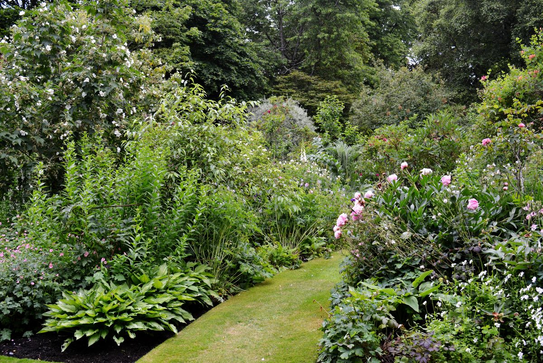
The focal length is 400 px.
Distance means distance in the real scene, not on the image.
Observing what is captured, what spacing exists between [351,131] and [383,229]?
31.8 feet

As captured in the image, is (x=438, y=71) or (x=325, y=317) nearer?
(x=325, y=317)

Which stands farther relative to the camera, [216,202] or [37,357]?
[216,202]

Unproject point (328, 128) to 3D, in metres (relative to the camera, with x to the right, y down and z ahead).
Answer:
(2.00, -1.85, 13.88)

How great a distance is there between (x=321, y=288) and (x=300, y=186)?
2.97 m

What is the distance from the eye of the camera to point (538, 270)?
98.3 inches

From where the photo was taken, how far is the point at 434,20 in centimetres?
1883

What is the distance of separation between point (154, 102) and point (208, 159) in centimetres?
265

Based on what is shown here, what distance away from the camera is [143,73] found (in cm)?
647

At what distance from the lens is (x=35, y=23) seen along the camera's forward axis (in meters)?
5.59

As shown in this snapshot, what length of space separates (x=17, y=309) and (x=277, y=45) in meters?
22.1

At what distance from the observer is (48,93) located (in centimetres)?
529

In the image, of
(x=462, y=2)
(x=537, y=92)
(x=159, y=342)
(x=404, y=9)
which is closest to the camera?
(x=159, y=342)

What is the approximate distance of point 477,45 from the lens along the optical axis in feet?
58.3

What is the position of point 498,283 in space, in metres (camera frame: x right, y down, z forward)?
(1.49, 0.67, 2.62)

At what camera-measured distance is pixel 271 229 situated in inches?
244

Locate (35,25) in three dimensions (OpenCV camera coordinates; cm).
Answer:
(-331, -220, 559)

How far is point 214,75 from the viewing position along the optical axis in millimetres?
18781

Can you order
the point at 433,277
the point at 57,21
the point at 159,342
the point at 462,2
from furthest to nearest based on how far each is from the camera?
the point at 462,2 > the point at 57,21 > the point at 159,342 > the point at 433,277

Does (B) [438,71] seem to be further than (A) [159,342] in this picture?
Yes

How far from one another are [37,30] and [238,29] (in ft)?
49.5

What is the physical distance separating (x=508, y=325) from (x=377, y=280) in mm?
969

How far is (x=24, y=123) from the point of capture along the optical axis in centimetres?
515
